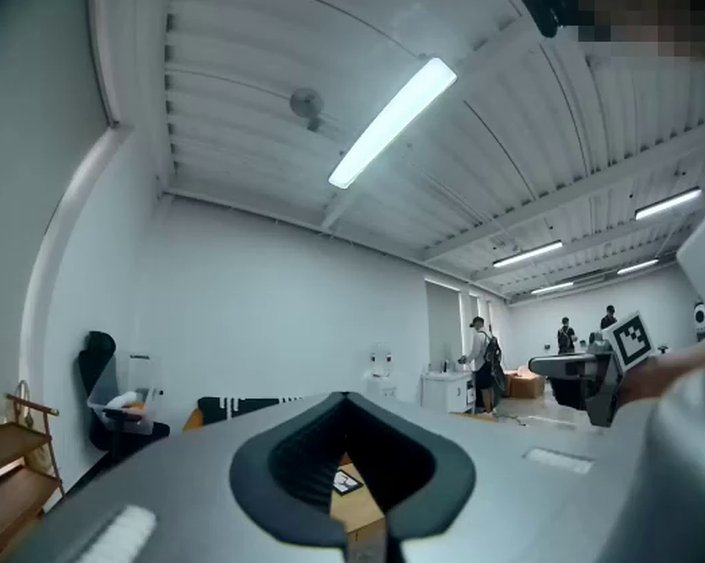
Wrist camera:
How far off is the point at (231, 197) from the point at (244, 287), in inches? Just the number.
42.0
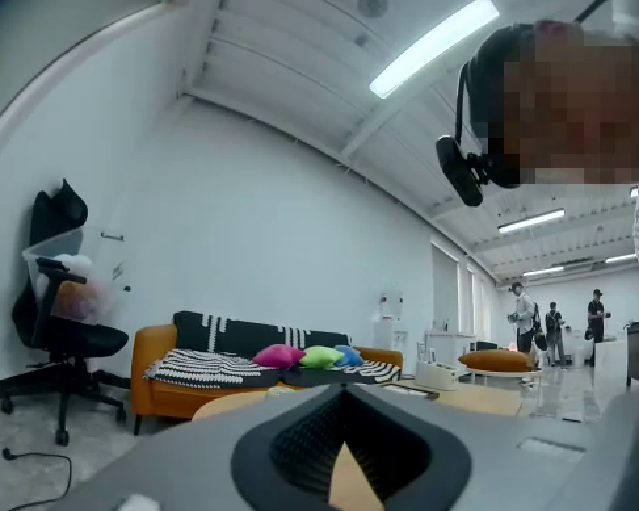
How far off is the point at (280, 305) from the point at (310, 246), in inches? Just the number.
26.9
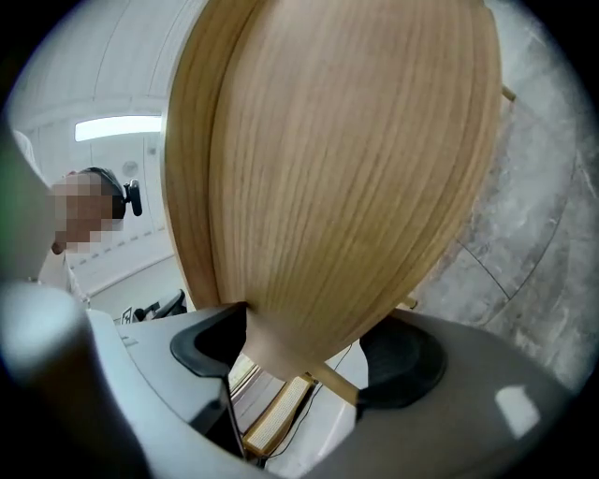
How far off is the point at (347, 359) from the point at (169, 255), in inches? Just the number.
107.7
